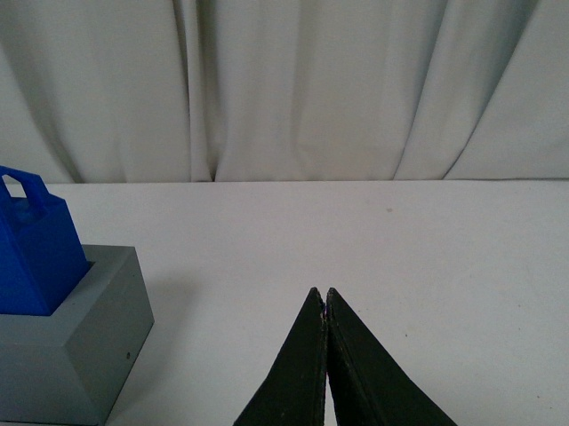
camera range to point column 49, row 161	51.7 cm
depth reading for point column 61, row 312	21.0 cm
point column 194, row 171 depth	54.0 cm
